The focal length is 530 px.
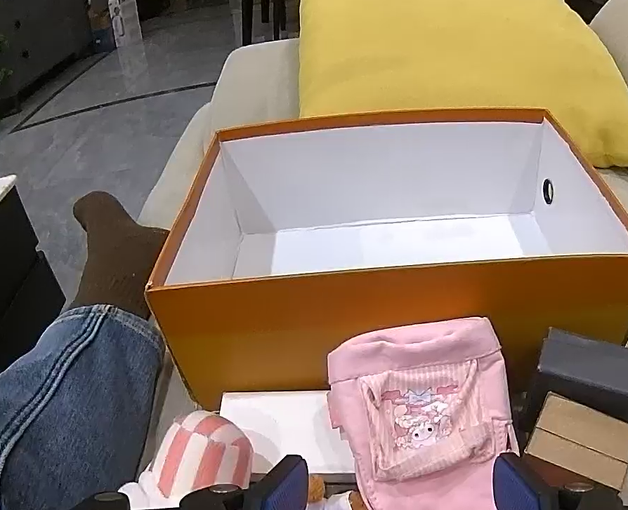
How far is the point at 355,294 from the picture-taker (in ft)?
0.948

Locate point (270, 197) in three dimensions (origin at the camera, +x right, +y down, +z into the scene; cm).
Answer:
(-4.1, -5.5, 50.2)

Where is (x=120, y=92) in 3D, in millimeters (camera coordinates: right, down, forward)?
(-1020, -868, 2567)

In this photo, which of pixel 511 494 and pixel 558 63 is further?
pixel 558 63

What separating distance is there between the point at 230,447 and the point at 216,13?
4.218 meters

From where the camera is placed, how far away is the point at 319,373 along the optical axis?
33.0 cm

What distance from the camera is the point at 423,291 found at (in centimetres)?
28.5

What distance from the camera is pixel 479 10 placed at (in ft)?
2.115

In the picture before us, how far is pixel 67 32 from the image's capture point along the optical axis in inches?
123.23

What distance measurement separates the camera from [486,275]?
0.905 ft

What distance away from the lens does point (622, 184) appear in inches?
21.54

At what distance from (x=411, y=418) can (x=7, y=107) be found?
3.215 m

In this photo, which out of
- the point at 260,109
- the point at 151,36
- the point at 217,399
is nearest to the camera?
the point at 217,399

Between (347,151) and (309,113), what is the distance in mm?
184

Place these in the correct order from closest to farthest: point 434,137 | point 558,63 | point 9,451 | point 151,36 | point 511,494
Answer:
1. point 511,494
2. point 9,451
3. point 434,137
4. point 558,63
5. point 151,36

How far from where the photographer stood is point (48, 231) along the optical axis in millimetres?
1548

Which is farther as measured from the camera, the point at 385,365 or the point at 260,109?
the point at 260,109

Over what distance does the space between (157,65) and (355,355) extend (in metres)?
2.990

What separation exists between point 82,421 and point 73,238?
1.340 metres

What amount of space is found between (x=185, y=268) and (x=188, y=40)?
3319mm

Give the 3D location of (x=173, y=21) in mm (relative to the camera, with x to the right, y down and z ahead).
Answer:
(-1179, -1905, 3926)

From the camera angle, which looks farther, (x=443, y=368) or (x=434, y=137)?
(x=434, y=137)

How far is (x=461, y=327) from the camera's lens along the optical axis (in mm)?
261
